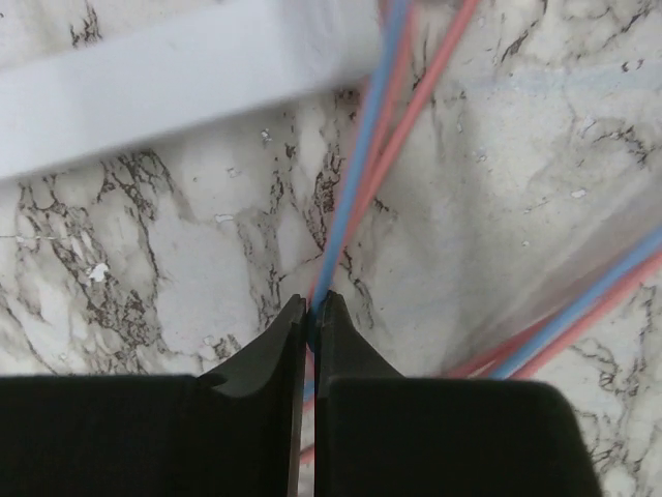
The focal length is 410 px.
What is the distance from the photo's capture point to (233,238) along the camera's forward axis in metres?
0.150

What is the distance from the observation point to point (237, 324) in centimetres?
16.1

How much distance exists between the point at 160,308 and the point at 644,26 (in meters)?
0.190

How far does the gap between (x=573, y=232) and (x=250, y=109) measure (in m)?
0.118

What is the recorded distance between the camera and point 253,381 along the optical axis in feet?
0.241

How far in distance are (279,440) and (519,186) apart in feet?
0.381

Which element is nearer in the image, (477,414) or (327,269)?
(477,414)

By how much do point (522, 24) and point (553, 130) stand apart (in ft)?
0.112

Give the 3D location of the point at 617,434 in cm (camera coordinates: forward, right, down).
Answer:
(16.5, 11.6, 7.4)

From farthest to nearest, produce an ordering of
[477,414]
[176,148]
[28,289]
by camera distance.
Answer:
[28,289], [176,148], [477,414]

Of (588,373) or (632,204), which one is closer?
(632,204)

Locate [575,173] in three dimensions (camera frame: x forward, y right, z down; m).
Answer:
(0.134, 0.081, -0.027)

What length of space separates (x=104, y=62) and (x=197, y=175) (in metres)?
0.043

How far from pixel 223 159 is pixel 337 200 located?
42 mm

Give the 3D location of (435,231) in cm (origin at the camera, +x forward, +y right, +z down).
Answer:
(14.4, 3.6, -0.8)

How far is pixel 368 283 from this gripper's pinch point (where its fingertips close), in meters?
0.021

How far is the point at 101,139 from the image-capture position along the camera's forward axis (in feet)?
0.407

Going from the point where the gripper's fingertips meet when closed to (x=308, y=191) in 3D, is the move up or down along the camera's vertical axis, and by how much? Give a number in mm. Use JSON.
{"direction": "up", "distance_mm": 40}

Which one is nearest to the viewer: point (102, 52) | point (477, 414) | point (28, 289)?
point (477, 414)

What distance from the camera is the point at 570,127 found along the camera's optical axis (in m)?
0.130

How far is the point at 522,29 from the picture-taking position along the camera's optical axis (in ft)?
0.402

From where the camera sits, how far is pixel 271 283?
0.155 metres

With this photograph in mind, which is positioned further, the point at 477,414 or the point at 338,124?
the point at 338,124

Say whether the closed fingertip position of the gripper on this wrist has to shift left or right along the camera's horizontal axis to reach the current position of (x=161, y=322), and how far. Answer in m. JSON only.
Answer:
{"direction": "left", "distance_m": 0.063}

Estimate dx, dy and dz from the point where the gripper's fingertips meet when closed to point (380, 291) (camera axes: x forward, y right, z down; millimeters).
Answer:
(3, 24, -4)

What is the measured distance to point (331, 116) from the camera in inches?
5.29

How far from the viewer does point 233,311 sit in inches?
6.28
